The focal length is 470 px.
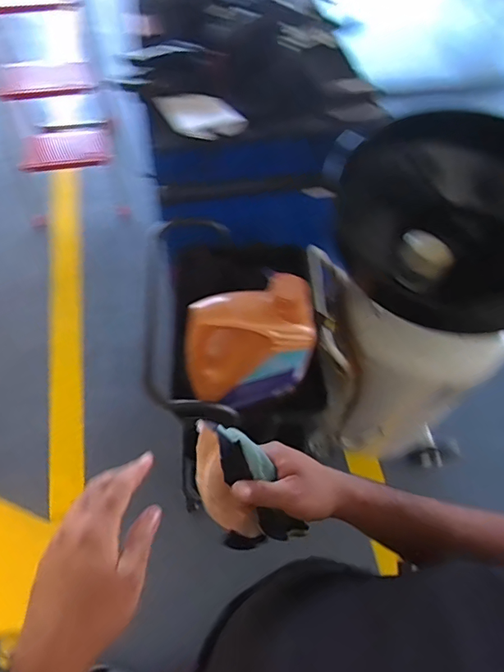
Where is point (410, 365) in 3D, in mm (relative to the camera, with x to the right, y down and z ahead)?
(349, 64, 1041)

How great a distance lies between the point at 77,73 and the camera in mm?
1824

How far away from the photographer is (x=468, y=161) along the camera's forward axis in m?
0.93

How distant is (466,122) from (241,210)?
0.55 m

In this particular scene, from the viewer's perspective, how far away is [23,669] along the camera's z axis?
31.9cm

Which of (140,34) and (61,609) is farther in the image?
(140,34)

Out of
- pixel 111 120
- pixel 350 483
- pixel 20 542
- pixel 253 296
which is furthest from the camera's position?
pixel 111 120

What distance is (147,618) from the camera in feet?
4.65

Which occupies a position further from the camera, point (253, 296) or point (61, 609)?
point (253, 296)

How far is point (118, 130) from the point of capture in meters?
2.02

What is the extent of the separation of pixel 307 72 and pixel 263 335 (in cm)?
65.9

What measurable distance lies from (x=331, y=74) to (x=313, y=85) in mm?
42

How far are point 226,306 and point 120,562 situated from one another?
409 mm

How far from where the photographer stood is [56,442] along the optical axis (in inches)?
62.94

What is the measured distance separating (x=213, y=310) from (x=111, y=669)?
1094mm

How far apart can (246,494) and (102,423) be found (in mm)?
1288

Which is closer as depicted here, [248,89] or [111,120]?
[248,89]

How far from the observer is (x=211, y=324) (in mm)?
699

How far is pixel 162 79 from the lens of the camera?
0.96 metres

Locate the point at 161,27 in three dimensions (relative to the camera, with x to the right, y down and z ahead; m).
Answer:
(-0.207, -0.702, 1.074)

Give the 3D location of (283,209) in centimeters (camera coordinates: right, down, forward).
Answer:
(7.8, -30.9, 115.7)

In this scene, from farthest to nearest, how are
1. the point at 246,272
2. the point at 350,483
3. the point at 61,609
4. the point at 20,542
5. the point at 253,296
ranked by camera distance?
the point at 246,272 → the point at 20,542 → the point at 253,296 → the point at 350,483 → the point at 61,609

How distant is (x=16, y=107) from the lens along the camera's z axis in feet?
7.18
